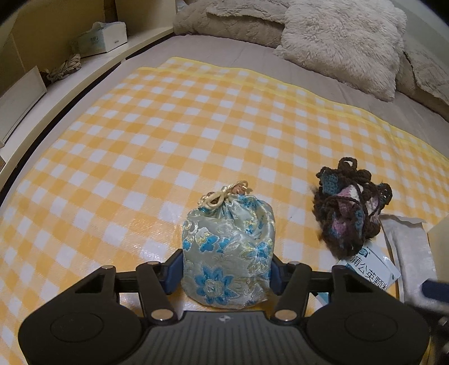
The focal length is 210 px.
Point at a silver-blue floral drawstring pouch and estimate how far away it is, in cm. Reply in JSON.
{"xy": [227, 253], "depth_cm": 12.2}
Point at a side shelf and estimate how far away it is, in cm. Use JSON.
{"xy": [84, 64], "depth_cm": 33.7}
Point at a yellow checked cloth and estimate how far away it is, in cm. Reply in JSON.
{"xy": [168, 126], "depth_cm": 24.7}
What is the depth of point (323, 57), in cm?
38.4
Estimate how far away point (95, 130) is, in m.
0.231
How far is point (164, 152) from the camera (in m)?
0.224
